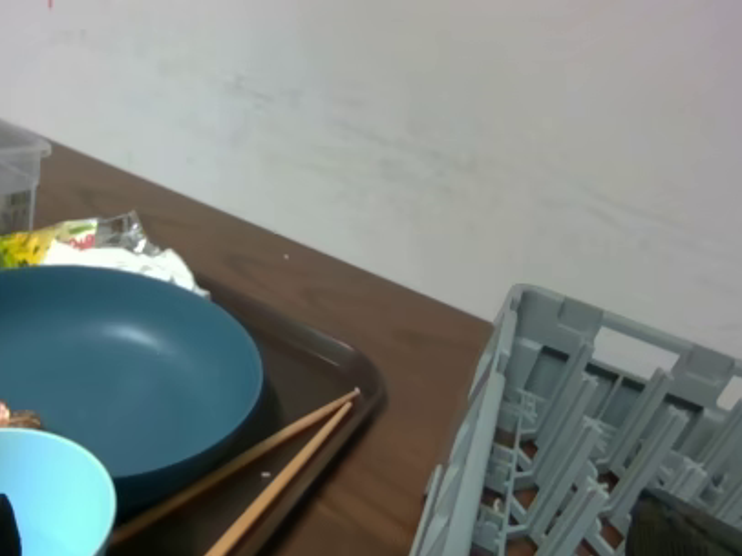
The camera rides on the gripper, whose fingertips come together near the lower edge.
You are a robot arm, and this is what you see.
Would you say the light-blue cup @ <30, 465> is less than 0.09 m from the gripper's fingertips? True or false? False.
